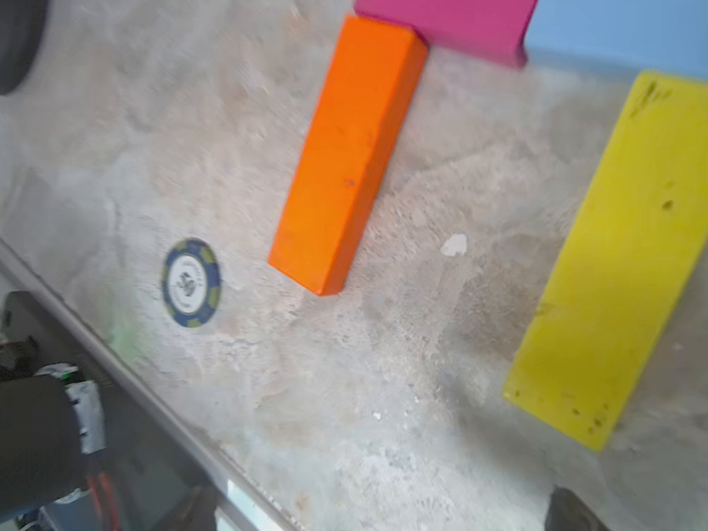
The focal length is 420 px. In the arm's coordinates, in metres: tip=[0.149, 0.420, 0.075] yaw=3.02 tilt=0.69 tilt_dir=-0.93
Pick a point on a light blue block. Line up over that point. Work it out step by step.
Light blue block: at (673, 0)
Where the gripper would land: (462, 427)
Offset right in the picture: about 0.059 m
Offset up in the picture: about 0.111 m
Picture right, in the arm's axes = (cos(yaw), sin(yaw)) = (cos(3.02), sin(3.02)) = (-0.993, 0.121)
Picture up, in the arm's axes = (-sin(yaw), cos(yaw)) = (-0.121, -0.993)
Move = offset right * picture right + offset up * picture up = 0.059 * (-0.993, 0.121) + 0.111 * (-0.121, -0.993) = (-0.072, -0.103) m
Goal = tip + move = (0.149, 0.420) + (-0.072, -0.103) = (0.077, 0.317) m
Distance to move = sqrt((-0.072)^2 + (-0.103)^2) = 0.126 m
Lined up already (within 0.02 m)? 0.126 >= 0.02, so no
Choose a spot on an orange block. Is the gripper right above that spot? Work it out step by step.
Orange block: at (347, 152)
Where the gripper would land: (462, 427)
Offset right in the picture: about -0.035 m
Offset up in the picture: about 0.087 m
Picture right, in the arm's axes = (cos(yaw), sin(yaw)) = (cos(3.02), sin(3.02)) = (-0.993, 0.121)
Picture up, in the arm's axes = (-sin(yaw), cos(yaw)) = (-0.121, -0.993)
Move = offset right * picture right + offset up * picture up = -0.035 * (-0.993, 0.121) + 0.087 * (-0.121, -0.993) = (0.024, -0.091) m
Goal = tip + move = (0.149, 0.420) + (0.024, -0.091) = (0.173, 0.329) m
Distance to move = sqrt(0.024^2 + (-0.091)^2) = 0.094 m
Lined up (within 0.02 m)? 0.094 >= 0.02, so no
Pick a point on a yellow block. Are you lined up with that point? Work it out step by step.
Yellow block: at (634, 256)
Where the gripper would land: (462, 427)
Offset right in the picture: about 0.051 m
Offset up in the picture: about 0.053 m
Picture right, in the arm's axes = (cos(yaw), sin(yaw)) = (cos(3.02), sin(3.02)) = (-0.993, 0.121)
Picture up, in the arm's axes = (-sin(yaw), cos(yaw)) = (-0.121, -0.993)
Move = offset right * picture right + offset up * picture up = 0.051 * (-0.993, 0.121) + 0.053 * (-0.121, -0.993) = (-0.057, -0.046) m
Goal = tip + move = (0.149, 0.420) + (-0.057, -0.046) = (0.092, 0.374) m
Distance to move = sqrt((-0.057)^2 + (-0.046)^2) = 0.073 m
Lined up (within 0.02 m)? 0.073 >= 0.02, so no
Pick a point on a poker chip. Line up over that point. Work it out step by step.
Poker chip: at (191, 283)
Where the gripper would land: (462, 427)
Offset right in the picture: about -0.133 m
Offset up in the picture: about 0.042 m
Picture right, in the arm's axes = (cos(yaw), sin(yaw)) = (cos(3.02), sin(3.02)) = (-0.993, 0.121)
Picture up, in the arm's axes = (-sin(yaw), cos(yaw)) = (-0.121, -0.993)
Move = offset right * picture right + offset up * picture up = -0.133 * (-0.993, 0.121) + 0.042 * (-0.121, -0.993) = (0.127, -0.058) m
Goal = tip + move = (0.149, 0.420) + (0.127, -0.058) = (0.276, 0.362) m
Distance to move = sqrt(0.127^2 + (-0.058)^2) = 0.140 m
Lined up already (within 0.02 m)? 0.140 >= 0.02, so no
